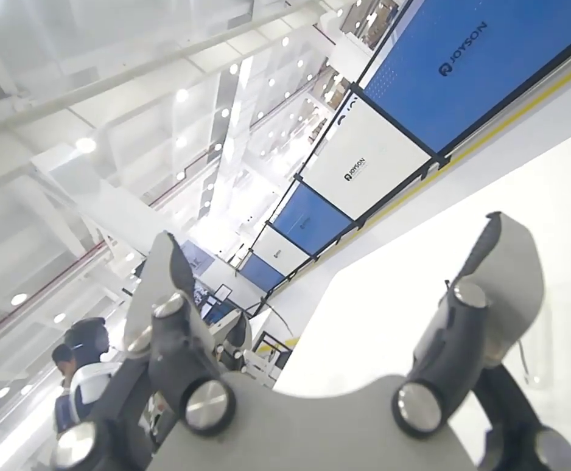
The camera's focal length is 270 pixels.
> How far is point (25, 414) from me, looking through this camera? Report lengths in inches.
About 203.4 in from the camera.
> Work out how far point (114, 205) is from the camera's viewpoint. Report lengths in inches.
Roughly 166.2 in.
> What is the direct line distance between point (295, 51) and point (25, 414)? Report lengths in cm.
Straight line: 757.6 cm.
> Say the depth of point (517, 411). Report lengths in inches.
Its depth is about 2.5 in.
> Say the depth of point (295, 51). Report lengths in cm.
Depth: 531.2 cm.
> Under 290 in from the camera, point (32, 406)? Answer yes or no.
yes
